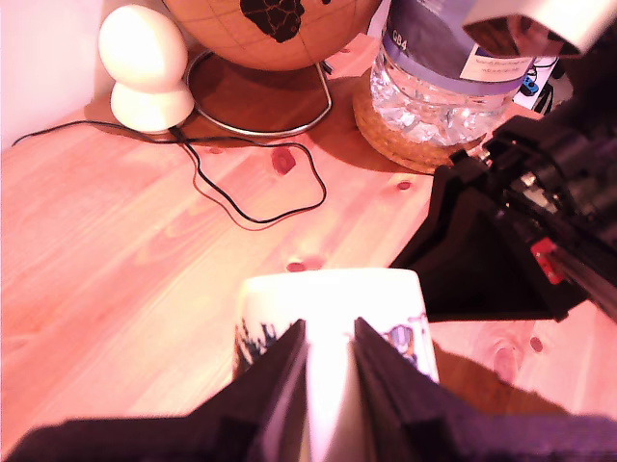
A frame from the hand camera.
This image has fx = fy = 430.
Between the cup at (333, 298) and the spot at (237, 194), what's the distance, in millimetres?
Estimated: 320 millimeters.
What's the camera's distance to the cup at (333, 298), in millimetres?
Depth: 129 millimeters.
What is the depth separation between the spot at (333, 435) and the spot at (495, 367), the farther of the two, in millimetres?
The gap is 253 millimeters.
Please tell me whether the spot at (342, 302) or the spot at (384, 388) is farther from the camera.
Probably the spot at (342, 302).
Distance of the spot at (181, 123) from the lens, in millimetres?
It's about 474 millimeters away.
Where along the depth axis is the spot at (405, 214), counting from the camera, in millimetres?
453 millimeters.
